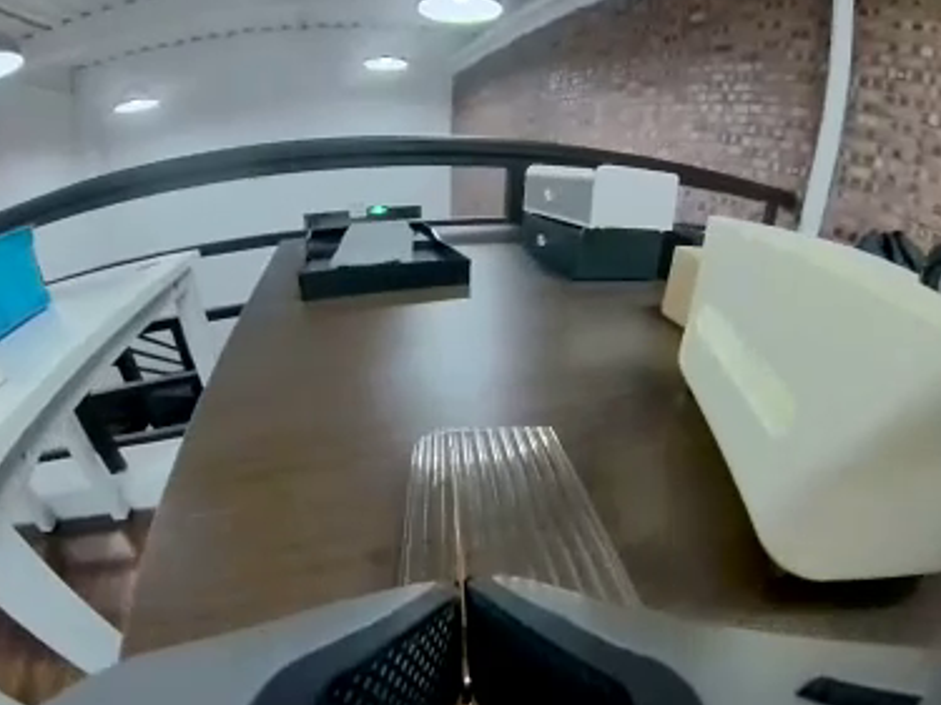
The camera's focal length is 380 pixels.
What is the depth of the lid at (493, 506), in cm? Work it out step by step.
Real span ~ 10.0 cm
Endpoints: (404, 498), (601, 517)
Apparent span = sqrt((601 - 404)**2 + (517 - 498)**2) = 198 px
Depth = focal length * real span / apparent span = 380 * 10.0 / 198 = 19.2 cm
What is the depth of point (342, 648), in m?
0.07
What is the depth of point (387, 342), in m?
0.34
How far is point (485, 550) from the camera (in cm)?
15.7
